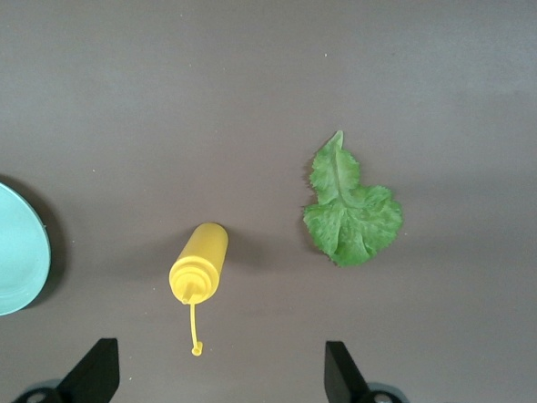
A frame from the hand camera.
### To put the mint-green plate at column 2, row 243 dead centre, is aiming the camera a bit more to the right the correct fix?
no

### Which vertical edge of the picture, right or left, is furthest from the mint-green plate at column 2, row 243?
right

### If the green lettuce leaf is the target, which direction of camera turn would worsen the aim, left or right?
left

